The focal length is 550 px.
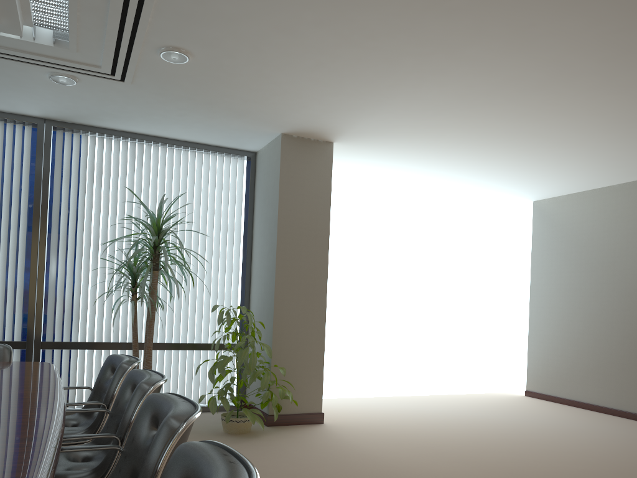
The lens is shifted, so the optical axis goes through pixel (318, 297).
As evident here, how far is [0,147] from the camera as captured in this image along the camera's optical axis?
5485 mm

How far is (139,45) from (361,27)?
1566mm

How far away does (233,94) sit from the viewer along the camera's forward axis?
4707mm

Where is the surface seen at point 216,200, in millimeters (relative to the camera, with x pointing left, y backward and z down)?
(1196, -6412, -1137)

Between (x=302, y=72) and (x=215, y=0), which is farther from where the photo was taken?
(x=302, y=72)

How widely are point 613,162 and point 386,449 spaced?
13.8 ft

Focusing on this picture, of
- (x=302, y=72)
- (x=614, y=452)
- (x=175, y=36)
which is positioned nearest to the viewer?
(x=175, y=36)

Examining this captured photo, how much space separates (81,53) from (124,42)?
1.55 ft

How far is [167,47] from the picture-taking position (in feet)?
12.7

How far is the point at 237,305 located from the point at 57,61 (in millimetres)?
3213

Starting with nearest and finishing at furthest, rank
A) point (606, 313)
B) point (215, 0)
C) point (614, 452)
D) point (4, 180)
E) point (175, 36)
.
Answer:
point (215, 0), point (175, 36), point (614, 452), point (4, 180), point (606, 313)

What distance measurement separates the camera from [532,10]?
3.20m

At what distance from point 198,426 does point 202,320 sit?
129cm

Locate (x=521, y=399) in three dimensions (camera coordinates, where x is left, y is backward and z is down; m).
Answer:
(-3.03, -8.19, 1.52)

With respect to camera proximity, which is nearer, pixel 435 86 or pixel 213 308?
pixel 435 86

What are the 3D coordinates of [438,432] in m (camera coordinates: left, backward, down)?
(-1.24, -5.70, 1.41)

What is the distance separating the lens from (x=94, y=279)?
19.2 feet

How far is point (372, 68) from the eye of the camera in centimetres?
407

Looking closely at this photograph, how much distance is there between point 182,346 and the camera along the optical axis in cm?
616

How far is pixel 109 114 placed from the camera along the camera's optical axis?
5.36 metres

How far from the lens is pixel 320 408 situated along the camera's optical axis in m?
5.90

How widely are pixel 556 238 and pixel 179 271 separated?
18.0 feet

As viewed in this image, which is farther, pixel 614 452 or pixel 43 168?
pixel 43 168
